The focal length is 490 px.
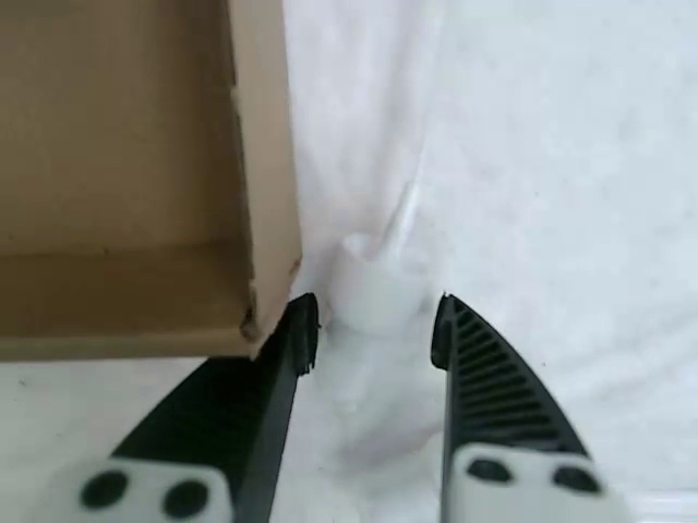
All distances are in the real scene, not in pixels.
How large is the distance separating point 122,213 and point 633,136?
136 millimetres

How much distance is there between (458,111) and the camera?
124 mm

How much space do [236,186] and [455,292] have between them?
0.218ft

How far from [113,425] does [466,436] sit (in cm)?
11.4

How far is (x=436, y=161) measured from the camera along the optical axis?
127 mm

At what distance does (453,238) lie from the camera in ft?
0.432

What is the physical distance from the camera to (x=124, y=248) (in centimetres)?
13.9

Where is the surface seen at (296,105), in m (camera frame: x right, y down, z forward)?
(-0.016, -0.040, 0.126)

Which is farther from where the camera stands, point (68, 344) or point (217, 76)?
point (217, 76)

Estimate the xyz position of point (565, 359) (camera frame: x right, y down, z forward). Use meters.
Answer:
(0.057, 0.027, 0.136)

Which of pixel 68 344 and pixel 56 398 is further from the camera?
pixel 56 398

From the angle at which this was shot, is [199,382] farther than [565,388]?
No

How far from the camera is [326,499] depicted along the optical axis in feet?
0.505

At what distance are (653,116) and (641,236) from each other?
30 millimetres

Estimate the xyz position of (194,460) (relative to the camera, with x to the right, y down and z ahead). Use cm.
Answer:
(-2.7, 3.3, 8.2)

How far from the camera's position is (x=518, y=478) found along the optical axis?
76mm

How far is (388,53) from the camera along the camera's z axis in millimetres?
122

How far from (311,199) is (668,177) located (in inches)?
3.58

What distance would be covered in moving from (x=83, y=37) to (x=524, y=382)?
0.447 ft

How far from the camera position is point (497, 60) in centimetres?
12.1

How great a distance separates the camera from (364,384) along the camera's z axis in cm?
14.5
